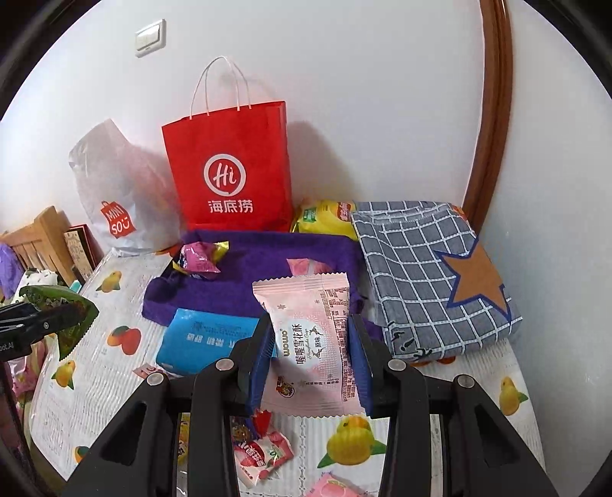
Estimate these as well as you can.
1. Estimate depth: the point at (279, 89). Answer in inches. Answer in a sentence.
The distance between the lens and the point at (279, 89) is 15.1 inches.
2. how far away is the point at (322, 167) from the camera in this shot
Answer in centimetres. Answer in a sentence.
The range from the camera to the point at (322, 167) is 49.6 centimetres.
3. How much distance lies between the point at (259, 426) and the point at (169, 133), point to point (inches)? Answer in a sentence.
Measured in 3D, the distance from the point at (259, 426) to the point at (169, 133) is 18.4 inches.
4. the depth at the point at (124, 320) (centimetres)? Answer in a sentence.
Along the camera's viewing axis, the point at (124, 320) is 31.5 centimetres out.
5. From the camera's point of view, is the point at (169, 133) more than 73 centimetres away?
Nope.
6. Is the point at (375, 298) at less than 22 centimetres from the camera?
Nope.
